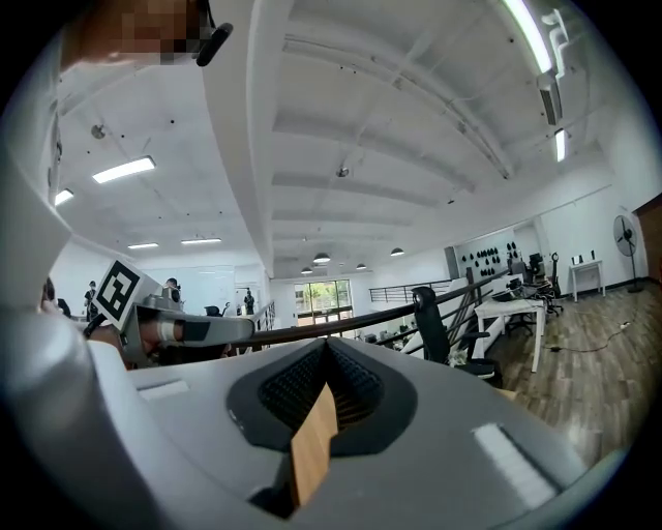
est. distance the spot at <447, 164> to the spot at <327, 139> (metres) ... 2.90
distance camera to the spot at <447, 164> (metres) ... 2.80
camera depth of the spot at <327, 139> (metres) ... 2.12
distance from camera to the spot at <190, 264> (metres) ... 4.47
